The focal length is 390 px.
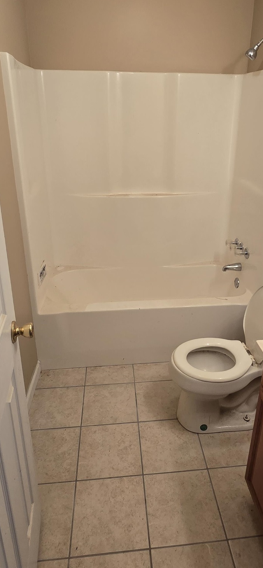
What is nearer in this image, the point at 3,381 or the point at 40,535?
the point at 3,381

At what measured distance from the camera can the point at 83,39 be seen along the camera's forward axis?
2.40 m

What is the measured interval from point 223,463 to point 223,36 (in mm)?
2580

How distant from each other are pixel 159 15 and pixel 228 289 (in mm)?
1918

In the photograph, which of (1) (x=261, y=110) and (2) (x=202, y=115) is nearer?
(1) (x=261, y=110)

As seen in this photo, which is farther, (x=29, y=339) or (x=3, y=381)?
(x=29, y=339)

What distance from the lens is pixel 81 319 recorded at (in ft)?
7.83

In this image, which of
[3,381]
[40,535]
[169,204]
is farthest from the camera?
[169,204]

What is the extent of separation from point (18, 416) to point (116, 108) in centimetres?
214

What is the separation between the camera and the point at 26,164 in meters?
2.18

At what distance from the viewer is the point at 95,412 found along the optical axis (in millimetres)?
2194

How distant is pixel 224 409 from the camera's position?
2113mm

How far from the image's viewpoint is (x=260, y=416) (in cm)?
146

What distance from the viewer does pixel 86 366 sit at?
2.57 metres

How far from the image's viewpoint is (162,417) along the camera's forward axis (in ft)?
7.05

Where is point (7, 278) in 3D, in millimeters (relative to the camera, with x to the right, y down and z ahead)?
(-348, -20, 1106)

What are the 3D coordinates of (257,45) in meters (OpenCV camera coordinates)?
(0.73, -1.38, 2.08)

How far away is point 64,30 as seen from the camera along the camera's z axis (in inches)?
92.7

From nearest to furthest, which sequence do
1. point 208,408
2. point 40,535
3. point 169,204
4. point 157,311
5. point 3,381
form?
point 3,381 < point 40,535 < point 208,408 < point 157,311 < point 169,204

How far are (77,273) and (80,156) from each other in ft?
2.81

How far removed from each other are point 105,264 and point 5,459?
2.06m

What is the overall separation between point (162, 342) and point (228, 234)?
101cm

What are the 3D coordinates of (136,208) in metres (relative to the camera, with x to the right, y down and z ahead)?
(0.04, -0.57, 2.84)
